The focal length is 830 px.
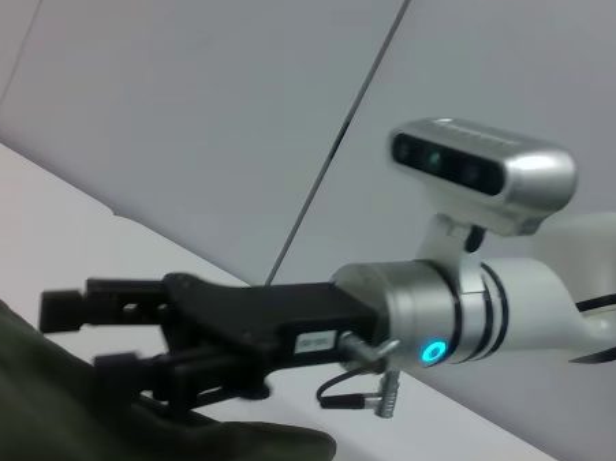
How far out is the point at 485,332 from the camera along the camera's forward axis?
18.57 inches

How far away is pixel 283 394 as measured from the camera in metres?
0.655

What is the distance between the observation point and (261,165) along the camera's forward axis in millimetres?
871

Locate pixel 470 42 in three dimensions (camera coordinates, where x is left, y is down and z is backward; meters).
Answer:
(-0.155, -0.180, -0.809)

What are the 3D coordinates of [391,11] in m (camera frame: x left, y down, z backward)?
(-0.081, -0.214, -0.823)

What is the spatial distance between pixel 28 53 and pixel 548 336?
67.5 centimetres

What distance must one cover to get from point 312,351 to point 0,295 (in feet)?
0.857

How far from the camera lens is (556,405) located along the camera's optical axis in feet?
2.714

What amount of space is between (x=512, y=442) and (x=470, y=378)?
0.074 m

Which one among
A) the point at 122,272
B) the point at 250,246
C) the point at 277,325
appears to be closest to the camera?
the point at 277,325

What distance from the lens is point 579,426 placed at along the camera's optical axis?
82.4 centimetres

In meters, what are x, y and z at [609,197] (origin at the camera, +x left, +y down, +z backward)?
(-0.281, -0.031, -0.795)

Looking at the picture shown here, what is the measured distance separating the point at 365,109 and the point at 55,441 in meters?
0.520

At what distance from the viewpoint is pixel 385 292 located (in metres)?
0.455

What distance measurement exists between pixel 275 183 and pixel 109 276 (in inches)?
8.86

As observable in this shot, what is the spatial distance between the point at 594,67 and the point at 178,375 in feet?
1.817

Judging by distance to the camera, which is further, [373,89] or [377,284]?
[373,89]

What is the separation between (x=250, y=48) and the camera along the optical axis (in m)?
0.861

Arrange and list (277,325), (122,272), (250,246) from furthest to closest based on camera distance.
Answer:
(250,246) > (122,272) > (277,325)

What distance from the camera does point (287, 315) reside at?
1.407 ft

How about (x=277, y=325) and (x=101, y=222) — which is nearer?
(x=277, y=325)

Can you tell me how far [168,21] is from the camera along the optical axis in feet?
2.881

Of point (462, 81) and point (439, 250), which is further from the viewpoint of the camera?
point (462, 81)
